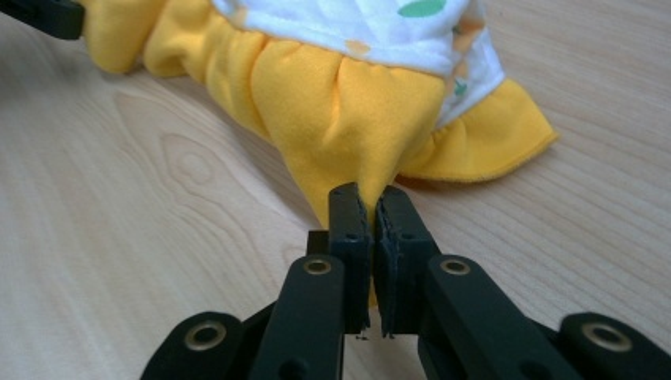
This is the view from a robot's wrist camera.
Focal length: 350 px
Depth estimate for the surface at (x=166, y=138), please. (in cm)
18.0
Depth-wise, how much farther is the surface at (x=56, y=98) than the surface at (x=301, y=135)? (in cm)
11.1
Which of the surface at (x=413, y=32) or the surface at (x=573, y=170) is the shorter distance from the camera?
surface at (x=413, y=32)
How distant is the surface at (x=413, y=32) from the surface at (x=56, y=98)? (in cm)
23.0
